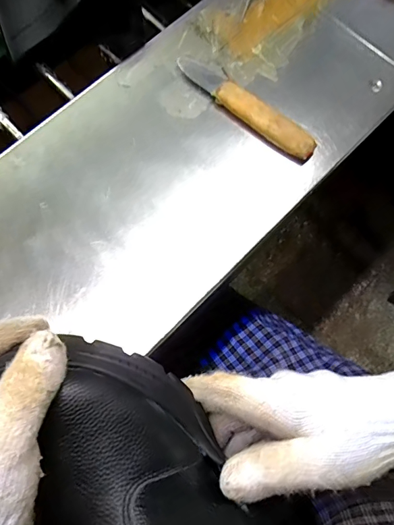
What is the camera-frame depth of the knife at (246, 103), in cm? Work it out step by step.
Edges: (176, 61), (312, 153)
True span parallel to the image plane ≈ 16.3 cm
Span in the image = √((312 − 176)² + (153 − 61)²) = 164 px
Focal length ≈ 400 px
Depth = focal length × true span / span in the image = 400 × 16.3 / 164 = 39.8 cm
